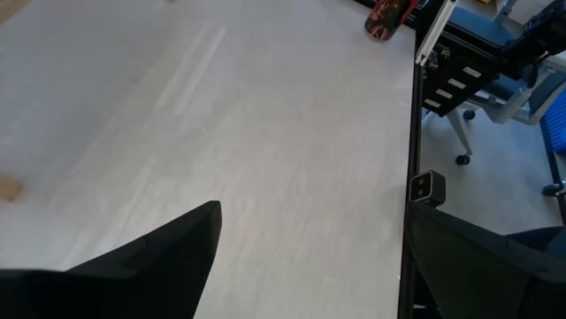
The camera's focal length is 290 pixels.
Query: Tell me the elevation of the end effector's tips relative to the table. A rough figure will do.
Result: ~261 millimetres
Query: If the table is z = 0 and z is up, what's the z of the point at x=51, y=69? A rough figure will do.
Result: ~0 millimetres
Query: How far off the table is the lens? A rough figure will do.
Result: ~361 millimetres
